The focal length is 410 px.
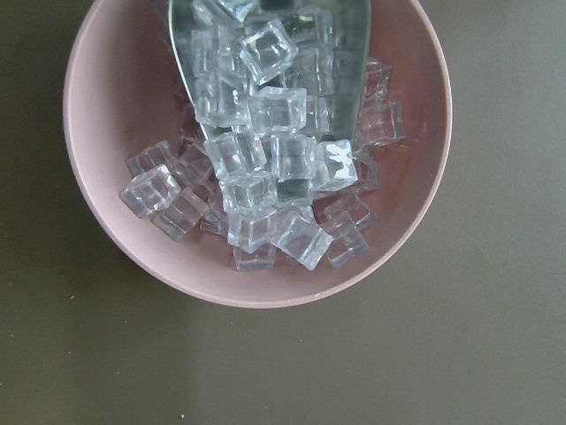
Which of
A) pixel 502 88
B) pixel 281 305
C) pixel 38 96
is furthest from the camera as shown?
pixel 502 88

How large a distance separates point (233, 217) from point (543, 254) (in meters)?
0.261

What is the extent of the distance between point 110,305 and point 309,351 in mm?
158

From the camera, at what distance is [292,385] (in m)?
0.328

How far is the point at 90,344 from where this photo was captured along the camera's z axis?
0.314m

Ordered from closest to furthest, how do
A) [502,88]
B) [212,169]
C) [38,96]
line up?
[212,169], [38,96], [502,88]

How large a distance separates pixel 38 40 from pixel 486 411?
1.488 feet

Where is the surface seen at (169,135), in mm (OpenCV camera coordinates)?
(-80, -52, 285)

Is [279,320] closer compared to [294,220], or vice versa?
[294,220]

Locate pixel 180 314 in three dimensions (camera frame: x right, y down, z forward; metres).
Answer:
(-0.080, 0.080, 0.316)

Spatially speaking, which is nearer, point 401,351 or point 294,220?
point 294,220

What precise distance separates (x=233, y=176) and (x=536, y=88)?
0.841ft

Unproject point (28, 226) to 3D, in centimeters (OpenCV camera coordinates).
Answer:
(-18.9, 1.1, 30.3)

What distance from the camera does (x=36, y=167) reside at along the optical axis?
0.982 ft

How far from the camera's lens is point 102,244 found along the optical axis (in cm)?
30.8

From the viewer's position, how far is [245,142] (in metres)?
0.219

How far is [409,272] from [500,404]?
0.459 ft

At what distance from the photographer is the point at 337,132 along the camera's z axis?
224mm

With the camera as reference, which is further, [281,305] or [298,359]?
[298,359]

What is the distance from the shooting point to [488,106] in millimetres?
318

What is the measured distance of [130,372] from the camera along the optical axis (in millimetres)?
318

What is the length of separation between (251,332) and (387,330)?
0.109m

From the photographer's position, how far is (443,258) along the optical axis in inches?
12.86
